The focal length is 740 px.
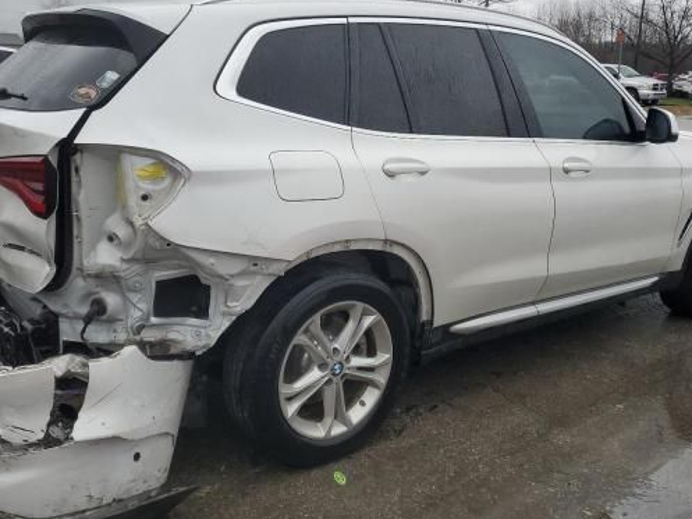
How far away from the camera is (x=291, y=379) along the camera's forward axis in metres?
2.95

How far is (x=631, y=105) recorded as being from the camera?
4085 mm

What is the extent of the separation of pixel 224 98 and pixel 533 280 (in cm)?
179

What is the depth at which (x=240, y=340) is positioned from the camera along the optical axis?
2723 mm

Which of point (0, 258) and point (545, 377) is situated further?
point (545, 377)

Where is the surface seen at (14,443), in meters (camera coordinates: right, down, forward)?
(-0.97, 0.54, 2.25)

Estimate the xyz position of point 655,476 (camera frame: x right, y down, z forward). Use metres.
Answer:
(1.29, 0.91, 3.07)

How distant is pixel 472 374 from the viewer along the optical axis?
4.00 metres

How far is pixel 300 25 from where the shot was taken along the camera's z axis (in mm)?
2895

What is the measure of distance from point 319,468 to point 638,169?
7.82 ft

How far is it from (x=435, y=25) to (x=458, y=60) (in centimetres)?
19

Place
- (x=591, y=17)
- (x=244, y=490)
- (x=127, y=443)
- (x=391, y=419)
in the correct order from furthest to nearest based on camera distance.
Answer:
1. (x=591, y=17)
2. (x=391, y=419)
3. (x=244, y=490)
4. (x=127, y=443)

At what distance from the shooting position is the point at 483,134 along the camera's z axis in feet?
11.1

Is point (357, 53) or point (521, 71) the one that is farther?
point (521, 71)

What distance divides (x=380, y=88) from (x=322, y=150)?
479 mm

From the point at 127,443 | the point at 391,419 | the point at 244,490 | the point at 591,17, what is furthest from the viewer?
the point at 591,17

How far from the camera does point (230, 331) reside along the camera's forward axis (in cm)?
276

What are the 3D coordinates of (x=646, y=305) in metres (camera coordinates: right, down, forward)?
(2.15, 0.33, 5.23)

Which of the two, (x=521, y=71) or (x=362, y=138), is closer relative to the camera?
(x=362, y=138)

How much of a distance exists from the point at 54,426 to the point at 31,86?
1.27m

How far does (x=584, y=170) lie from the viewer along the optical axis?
12.1 ft

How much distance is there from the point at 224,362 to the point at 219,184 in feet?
2.24

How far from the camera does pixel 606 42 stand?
169 feet
